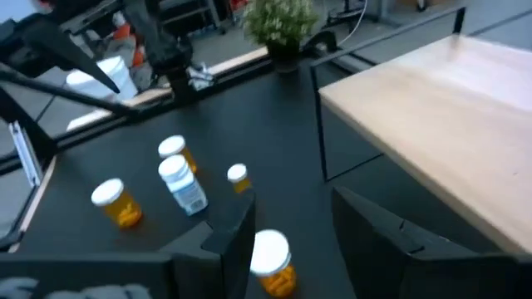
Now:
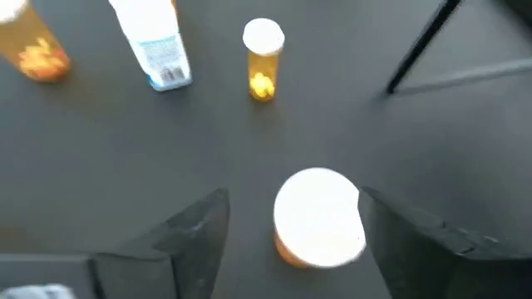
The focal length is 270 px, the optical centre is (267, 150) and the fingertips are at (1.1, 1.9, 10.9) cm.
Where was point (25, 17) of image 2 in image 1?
[121, 195]
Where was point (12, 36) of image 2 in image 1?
[115, 207]
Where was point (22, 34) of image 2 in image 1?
[120, 205]
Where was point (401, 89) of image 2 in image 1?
[330, 177]
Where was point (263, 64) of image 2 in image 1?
[240, 186]
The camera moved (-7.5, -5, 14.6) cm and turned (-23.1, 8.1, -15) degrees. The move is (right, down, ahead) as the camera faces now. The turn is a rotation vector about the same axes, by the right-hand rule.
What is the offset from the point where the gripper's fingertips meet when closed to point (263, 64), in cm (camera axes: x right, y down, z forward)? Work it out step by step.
Same point in image 1: (240, 186)
Lens distortion: small
With the camera's turn undone = (240, 186) rotated by (23.1, -8.1, 15) degrees = (205, 61)
Shift in x = 205 − 263 = -58 px
Pixels from centre = 205 − 267 = -62 px
Depth = (focal length × move right − pixels from centre × move ahead) / shift = (270 × (-7.5) − (-62) × 14.6) / (-58) = (-2025 − (-905.2)) / (-58) = -1119.8 / (-58) = 19.3 cm
Right of the camera = (x − centre x) × depth / focal length = (263 − 267) × 19.3 / 270 = -0.3 cm
Down from the camera = (y − centre y) × depth / focal length = (64 − 150) × 19.3 / 270 = -6.1 cm
From the fingertips = (right, down, depth) − fingertips = (-0.3, -6.1, 19.3) − (1.1, 1.9, 10.9) = (-1.4, -8.0, 8.4) cm
Would the fingertips close on that exact spot? no
